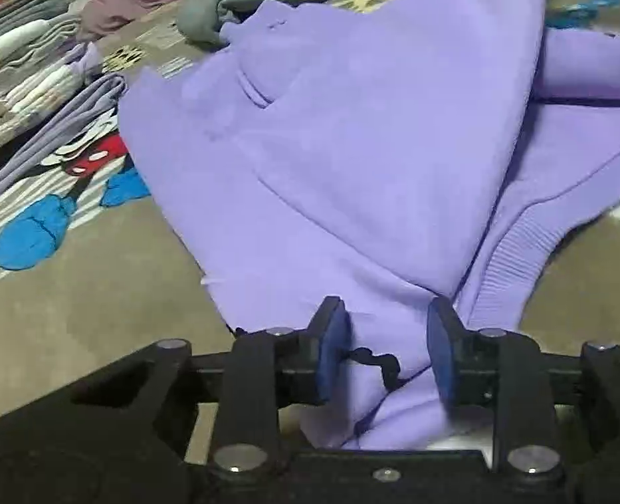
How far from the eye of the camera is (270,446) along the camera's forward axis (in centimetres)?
6.7

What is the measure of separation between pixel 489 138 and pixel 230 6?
41.3 centimetres

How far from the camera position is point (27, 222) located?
1.124ft

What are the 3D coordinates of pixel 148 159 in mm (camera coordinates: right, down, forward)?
(-103, -55, 298)

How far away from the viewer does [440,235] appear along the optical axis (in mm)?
161

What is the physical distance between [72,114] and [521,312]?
51.5 cm

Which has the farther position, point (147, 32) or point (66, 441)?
point (147, 32)

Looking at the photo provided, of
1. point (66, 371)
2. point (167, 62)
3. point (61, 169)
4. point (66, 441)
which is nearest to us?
point (66, 441)

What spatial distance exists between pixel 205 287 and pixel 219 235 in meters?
0.023

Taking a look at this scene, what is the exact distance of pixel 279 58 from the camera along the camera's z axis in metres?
0.329

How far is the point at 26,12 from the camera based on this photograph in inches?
17.86

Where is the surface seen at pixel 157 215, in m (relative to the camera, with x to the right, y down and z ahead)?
(-0.086, -0.019, 0.269)

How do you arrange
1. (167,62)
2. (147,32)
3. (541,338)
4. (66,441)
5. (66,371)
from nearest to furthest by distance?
(66,441)
(541,338)
(66,371)
(167,62)
(147,32)

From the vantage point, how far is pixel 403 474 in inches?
2.45

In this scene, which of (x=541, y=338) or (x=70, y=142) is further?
(x=70, y=142)

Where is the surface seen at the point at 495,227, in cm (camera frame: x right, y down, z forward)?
(6.5, -0.8, 16.6)

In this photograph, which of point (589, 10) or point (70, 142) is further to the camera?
point (70, 142)

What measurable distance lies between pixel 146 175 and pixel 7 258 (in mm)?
132

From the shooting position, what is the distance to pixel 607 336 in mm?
136

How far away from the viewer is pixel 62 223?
0.313m

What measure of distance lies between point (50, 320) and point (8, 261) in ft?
0.364

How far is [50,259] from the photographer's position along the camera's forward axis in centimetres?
27.7

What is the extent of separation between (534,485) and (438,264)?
0.102 metres
